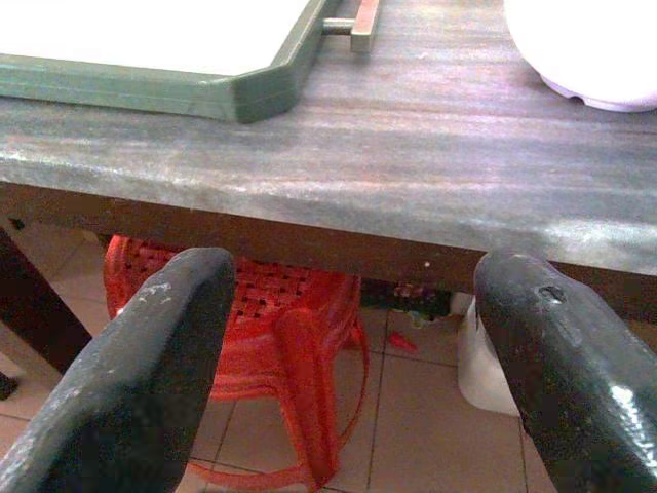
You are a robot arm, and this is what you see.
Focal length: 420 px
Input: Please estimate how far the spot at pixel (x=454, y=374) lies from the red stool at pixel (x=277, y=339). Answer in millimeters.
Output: Best guess: 565 mm.
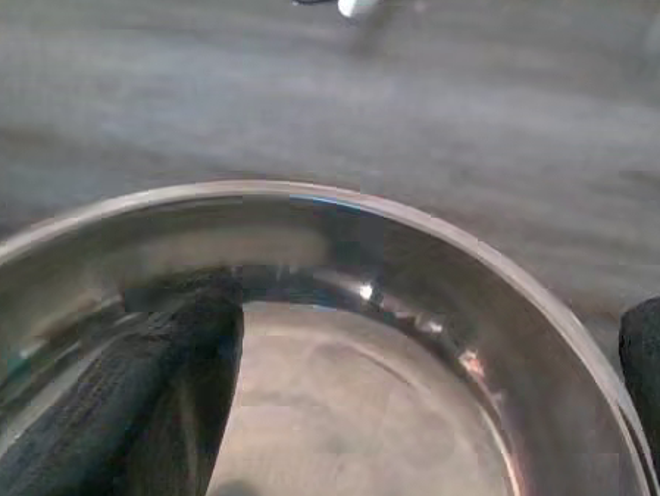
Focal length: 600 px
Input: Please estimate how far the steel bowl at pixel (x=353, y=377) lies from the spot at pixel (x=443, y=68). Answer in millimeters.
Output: Best guess: 155 mm.
